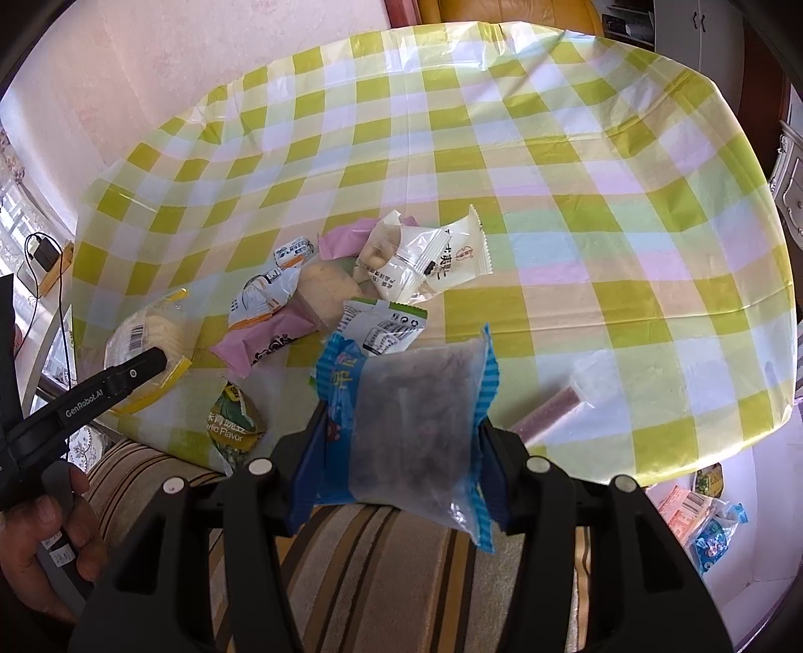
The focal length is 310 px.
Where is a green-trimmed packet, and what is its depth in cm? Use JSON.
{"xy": [386, 327], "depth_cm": 17.6}
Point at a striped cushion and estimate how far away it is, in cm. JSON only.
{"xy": [382, 577], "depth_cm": 10.5}
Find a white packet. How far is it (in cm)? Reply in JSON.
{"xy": [426, 255], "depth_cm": 18.9}
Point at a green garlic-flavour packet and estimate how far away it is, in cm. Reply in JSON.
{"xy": [236, 426], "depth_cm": 17.1}
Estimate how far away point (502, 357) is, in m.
0.184
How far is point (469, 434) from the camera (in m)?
0.091
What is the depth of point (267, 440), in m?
0.185
